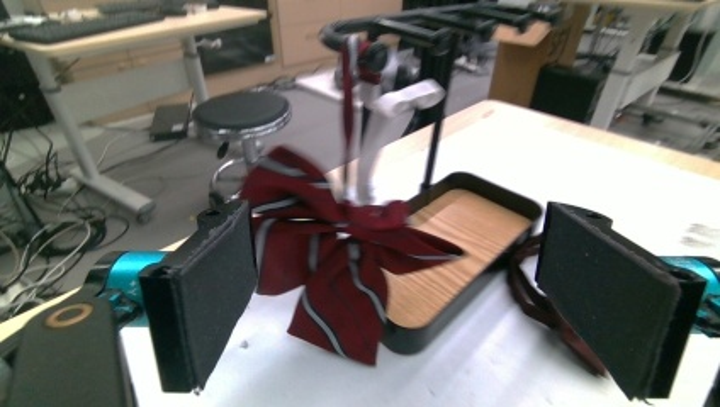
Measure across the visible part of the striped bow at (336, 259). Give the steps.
Actual size ~ 11.0 cm
Edges: (245, 187), (386, 299)
Size in pixels = sqrt((386 - 245)**2 + (299 - 187)**2) = 180 px
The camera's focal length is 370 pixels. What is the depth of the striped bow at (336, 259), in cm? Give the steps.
Depth = focal length * actual size / size in pixels = 370 * 11.0 / 180 = 22.6 cm
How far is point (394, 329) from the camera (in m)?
0.236
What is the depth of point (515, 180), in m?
0.435
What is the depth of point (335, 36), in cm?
18.3
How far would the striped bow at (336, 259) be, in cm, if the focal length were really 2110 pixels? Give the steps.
Depth = focal length * actual size / size in pixels = 2110 * 11.0 / 180 = 128.9 cm
